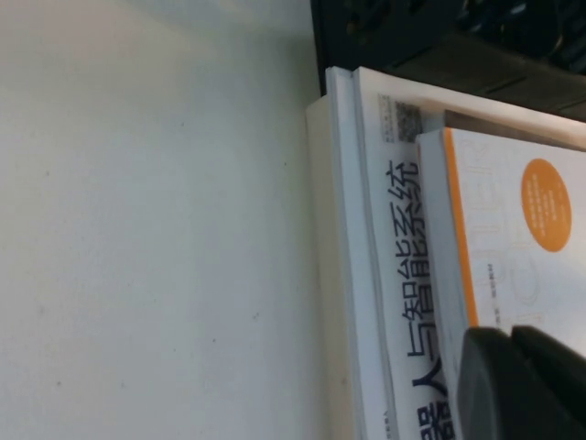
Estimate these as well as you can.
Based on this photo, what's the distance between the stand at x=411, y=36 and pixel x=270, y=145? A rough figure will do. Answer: 9 cm
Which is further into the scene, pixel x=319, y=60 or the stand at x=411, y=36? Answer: pixel x=319, y=60
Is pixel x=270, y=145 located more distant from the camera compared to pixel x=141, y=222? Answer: yep
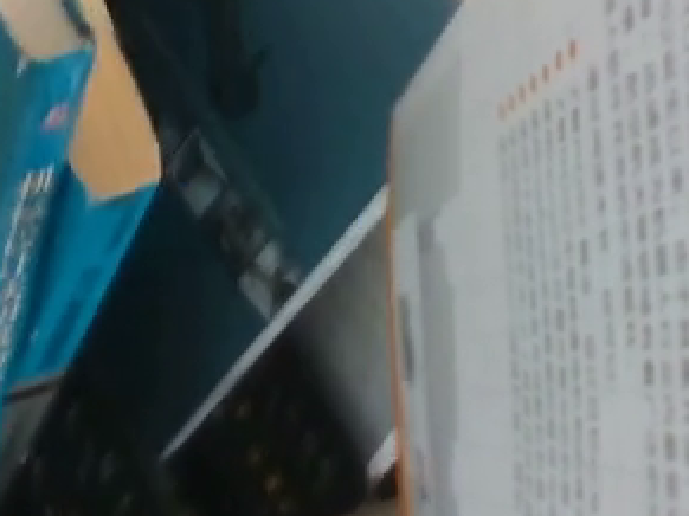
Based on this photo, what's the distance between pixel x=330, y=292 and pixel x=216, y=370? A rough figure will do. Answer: 6 cm
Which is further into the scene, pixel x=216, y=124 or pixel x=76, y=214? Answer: pixel x=216, y=124
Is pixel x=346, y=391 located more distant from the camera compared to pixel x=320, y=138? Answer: yep
